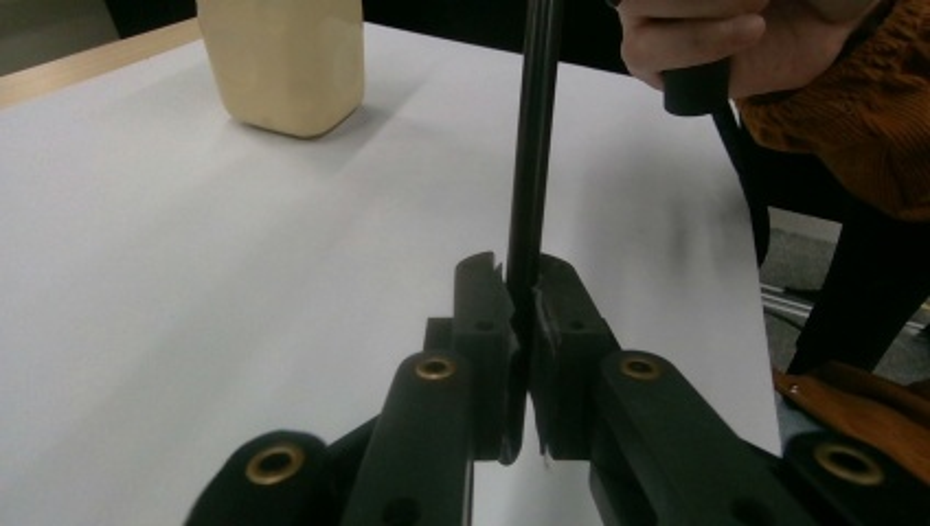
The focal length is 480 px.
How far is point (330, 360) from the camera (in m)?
0.201
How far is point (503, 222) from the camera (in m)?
0.284
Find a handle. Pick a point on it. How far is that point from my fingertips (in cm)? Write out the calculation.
Where the fingertips would meet: at (506, 294), depth ~ 11.4 cm
Handle: at (696, 84), depth ~ 17.8 cm
Forward = object depth - fingertip depth = 17.8 - 11.4 = 6.4 cm
Right of the fingertips ~ 7.7 cm
Down from the fingertips ~ -7.5 cm
Total distance = sqrt(forward**2 + right**2 + down**2) = sqrt(6.4**2 + 7.7**2 + (-7.5)**2) = 12.5 cm
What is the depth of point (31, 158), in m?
0.286
